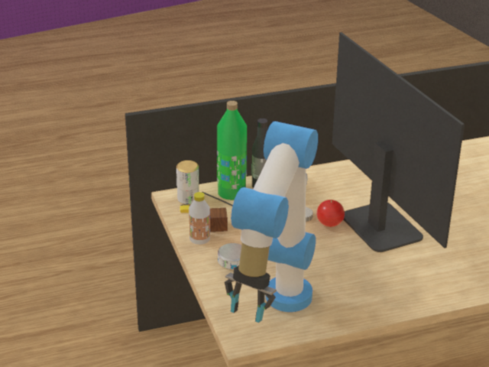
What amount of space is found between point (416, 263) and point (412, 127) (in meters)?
0.401

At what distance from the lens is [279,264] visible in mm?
2598

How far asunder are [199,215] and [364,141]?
532mm

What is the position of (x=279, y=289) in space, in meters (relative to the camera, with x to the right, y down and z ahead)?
(0.091, 0.277, 2.637)

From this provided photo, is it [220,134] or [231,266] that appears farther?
[220,134]

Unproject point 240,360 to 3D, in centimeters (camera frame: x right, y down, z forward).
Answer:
(-1.0, 43.8, 249.3)

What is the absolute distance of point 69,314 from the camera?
3853mm

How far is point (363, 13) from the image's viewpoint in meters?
6.365

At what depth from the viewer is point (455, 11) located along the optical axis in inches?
241.85

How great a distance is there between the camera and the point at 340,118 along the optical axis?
3042mm

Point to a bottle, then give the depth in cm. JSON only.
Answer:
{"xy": [231, 153], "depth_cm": 299.3}

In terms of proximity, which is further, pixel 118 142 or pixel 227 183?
pixel 118 142

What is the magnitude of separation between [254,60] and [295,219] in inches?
132.59

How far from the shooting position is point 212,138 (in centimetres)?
343.0

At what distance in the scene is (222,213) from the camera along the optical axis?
2.928m

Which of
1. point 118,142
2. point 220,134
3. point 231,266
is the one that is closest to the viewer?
point 231,266

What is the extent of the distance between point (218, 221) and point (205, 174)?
599 millimetres

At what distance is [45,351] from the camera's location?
12.063 ft
